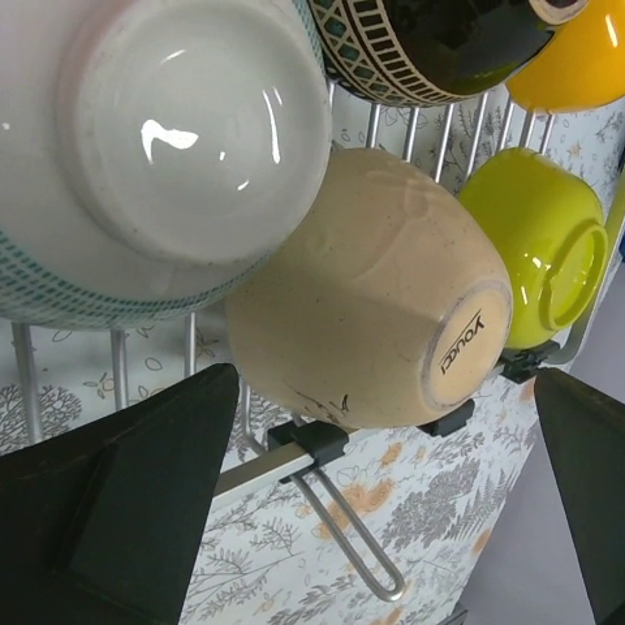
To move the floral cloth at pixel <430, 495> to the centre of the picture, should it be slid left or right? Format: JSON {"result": "left"}
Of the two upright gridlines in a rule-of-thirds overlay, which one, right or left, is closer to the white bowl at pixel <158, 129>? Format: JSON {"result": "left"}
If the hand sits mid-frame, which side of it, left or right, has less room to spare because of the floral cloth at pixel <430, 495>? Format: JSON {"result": "right"}
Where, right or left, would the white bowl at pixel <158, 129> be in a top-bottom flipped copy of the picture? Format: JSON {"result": "left"}
